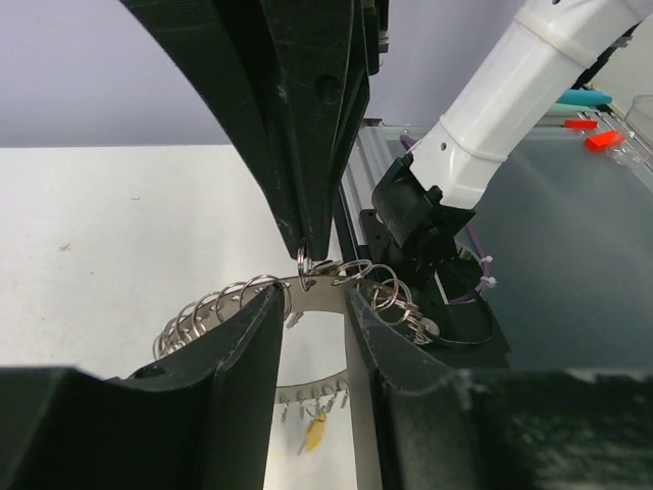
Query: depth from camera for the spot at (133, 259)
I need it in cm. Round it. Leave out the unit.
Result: 45
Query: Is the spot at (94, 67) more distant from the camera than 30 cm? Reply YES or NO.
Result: YES.
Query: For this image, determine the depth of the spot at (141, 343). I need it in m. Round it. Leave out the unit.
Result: 0.39
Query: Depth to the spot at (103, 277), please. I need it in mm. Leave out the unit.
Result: 435
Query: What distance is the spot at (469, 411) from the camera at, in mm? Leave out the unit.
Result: 31
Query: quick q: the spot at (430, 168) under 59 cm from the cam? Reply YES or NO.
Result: YES.
